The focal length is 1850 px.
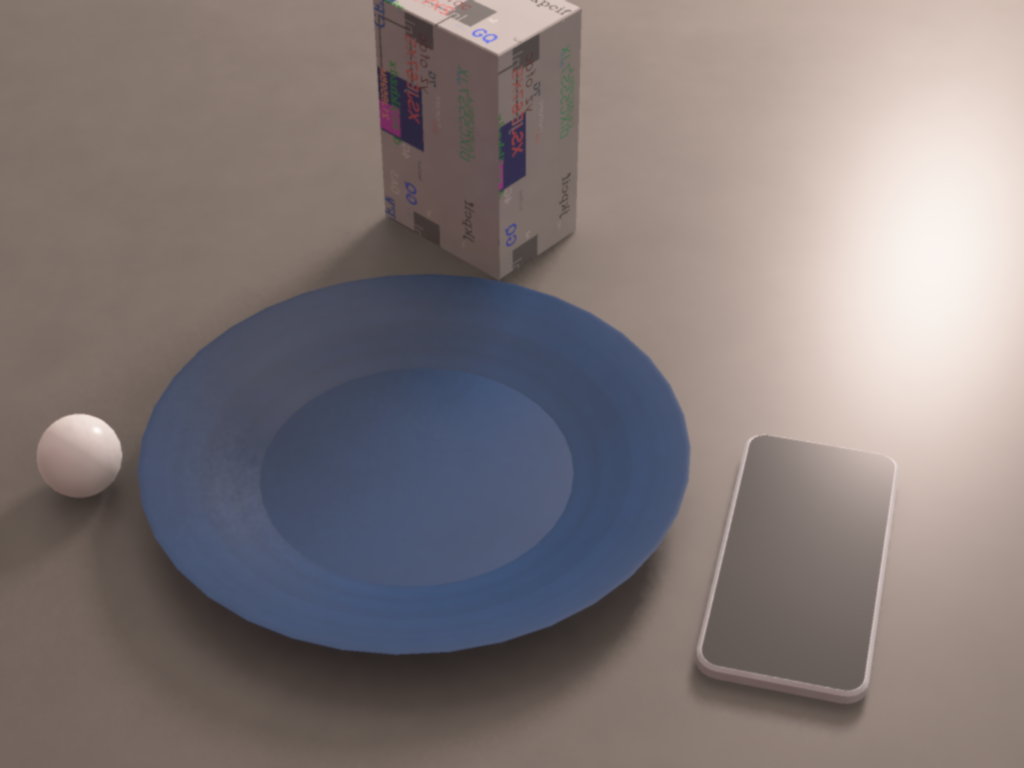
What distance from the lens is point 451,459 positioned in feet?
2.98

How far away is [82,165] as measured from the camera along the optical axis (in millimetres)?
1105

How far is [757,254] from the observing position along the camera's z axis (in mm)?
1038

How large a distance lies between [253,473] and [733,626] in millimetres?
246

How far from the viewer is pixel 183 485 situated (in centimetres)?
87.7

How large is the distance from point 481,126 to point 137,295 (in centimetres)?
21.3

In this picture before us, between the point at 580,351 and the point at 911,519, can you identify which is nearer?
the point at 911,519

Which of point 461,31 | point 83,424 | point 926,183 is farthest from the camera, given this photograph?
point 926,183

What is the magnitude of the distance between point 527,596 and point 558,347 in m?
0.17

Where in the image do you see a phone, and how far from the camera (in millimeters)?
(801, 570), 846 millimeters

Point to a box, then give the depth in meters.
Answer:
(480, 124), 0.962 meters

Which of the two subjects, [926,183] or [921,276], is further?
[926,183]

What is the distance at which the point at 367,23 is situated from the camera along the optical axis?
1229mm

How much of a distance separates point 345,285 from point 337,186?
12.6 centimetres

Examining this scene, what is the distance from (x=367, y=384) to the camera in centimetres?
94.9

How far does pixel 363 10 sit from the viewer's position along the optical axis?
124.2cm

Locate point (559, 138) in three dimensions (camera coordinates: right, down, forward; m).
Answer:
(0.026, -0.133, 1.000)

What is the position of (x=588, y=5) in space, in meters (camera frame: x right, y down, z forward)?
(0.052, -0.256, 1.247)

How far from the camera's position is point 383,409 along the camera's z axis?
0.94m
